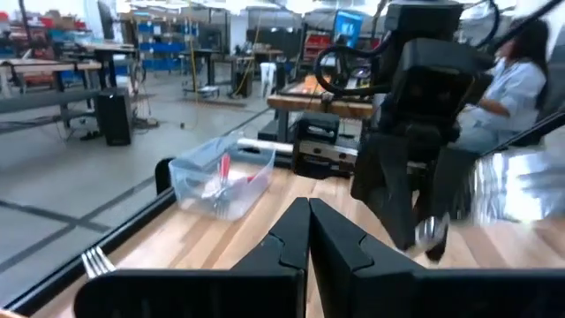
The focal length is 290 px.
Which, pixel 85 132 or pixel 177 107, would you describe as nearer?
pixel 85 132

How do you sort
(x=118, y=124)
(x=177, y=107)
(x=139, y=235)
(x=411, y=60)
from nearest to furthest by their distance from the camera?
1. (x=411, y=60)
2. (x=139, y=235)
3. (x=118, y=124)
4. (x=177, y=107)

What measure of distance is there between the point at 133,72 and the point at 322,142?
5367 millimetres

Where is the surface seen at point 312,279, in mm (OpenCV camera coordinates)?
(37, 151, 365)

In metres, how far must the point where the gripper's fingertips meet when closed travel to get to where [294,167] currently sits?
0.14

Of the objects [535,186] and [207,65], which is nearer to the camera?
[535,186]

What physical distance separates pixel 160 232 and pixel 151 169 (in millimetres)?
2516

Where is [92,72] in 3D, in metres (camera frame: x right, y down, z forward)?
(-2.452, -1.130, 3.613)

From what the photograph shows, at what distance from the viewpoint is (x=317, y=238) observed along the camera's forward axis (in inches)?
3.37

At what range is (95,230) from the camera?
1.79 m

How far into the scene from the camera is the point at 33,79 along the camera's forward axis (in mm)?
3608

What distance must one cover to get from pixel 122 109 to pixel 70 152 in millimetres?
681

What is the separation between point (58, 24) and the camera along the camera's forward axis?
3822mm

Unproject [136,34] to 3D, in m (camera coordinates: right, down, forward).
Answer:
(-2.571, -2.198, 4.925)

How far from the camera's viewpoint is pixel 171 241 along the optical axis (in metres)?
0.42

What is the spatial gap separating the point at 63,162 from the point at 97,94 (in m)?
0.84

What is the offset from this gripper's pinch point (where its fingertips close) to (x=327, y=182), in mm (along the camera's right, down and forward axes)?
(84, 27, 526)

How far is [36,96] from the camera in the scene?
9.512 feet

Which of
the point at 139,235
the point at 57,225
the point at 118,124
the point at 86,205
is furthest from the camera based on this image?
the point at 118,124

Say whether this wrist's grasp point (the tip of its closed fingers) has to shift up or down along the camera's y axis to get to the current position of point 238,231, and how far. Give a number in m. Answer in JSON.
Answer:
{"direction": "down", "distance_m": 0.092}

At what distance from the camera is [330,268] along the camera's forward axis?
0.07 meters

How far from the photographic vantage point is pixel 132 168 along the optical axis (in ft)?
8.88

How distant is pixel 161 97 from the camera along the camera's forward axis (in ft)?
17.68

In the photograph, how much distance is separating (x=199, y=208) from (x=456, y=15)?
1.412 ft

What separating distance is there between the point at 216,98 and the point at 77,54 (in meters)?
2.61

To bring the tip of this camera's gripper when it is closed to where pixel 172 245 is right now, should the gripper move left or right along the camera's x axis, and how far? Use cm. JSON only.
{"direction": "left", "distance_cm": 17.1}

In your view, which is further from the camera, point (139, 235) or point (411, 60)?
point (139, 235)
